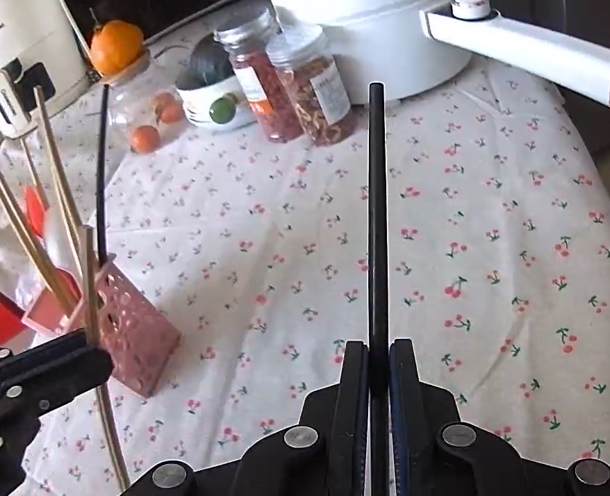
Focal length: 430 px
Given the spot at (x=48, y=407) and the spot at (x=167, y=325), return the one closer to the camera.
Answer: the spot at (x=48, y=407)
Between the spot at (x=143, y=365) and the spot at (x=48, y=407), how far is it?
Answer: 17.9 centimetres
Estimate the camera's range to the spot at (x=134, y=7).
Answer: 56.9 centimetres
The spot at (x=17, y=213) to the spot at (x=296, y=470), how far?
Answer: 31.4 centimetres
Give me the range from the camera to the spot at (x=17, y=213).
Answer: 28.1 centimetres
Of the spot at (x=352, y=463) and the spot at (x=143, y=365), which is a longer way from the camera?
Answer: the spot at (x=143, y=365)
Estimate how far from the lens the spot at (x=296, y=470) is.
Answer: 7.4 centimetres
